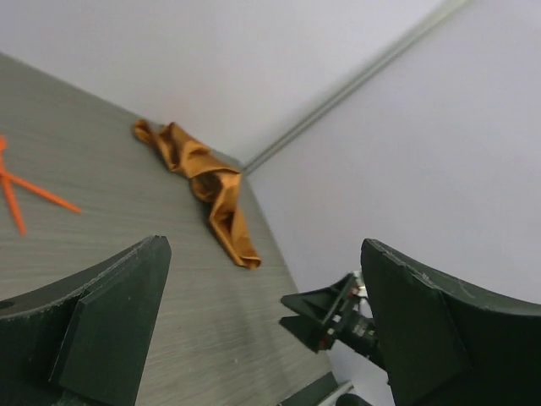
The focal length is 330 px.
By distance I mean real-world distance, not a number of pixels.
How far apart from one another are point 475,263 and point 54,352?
89.1 cm

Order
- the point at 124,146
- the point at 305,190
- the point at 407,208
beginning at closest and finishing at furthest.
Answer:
1. the point at 124,146
2. the point at 407,208
3. the point at 305,190

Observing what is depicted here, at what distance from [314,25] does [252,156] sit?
0.473 meters

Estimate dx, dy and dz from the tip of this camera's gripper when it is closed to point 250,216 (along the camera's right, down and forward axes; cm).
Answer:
(-5.7, 1.4, 82.5)

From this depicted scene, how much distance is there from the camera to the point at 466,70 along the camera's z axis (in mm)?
862

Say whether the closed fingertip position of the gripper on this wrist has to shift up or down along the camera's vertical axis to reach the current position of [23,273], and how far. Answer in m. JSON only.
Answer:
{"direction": "down", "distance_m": 0.066}

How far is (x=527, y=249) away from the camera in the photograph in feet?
2.397

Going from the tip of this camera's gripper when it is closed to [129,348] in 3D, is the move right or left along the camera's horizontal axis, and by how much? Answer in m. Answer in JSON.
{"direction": "left", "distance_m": 0.043}

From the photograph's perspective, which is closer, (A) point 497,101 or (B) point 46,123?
(B) point 46,123

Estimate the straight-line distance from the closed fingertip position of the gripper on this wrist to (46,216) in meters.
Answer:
0.448

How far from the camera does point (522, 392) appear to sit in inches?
2.37

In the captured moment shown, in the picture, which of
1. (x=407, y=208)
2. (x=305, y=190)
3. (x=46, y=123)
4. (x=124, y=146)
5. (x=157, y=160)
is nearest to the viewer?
(x=46, y=123)

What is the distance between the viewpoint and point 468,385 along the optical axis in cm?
7.2

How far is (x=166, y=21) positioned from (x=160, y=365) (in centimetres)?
62.2

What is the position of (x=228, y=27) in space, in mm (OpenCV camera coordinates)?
(-93, -386, 717)

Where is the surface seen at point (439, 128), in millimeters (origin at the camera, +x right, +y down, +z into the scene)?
(447, -203, 873)

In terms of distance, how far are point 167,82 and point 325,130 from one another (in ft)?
1.653

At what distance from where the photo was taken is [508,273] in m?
0.743

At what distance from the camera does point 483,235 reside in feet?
2.555

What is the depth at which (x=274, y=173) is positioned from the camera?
3.688 ft

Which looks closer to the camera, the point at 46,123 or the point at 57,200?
the point at 57,200

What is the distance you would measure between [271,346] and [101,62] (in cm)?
68.2

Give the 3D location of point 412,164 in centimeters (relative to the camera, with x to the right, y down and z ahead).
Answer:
(38.2, -10.9, 89.3)

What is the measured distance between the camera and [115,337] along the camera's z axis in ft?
0.319

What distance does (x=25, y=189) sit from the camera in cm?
46.5

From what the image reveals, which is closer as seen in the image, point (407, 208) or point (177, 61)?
point (177, 61)

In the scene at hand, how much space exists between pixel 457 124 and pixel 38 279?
0.939m
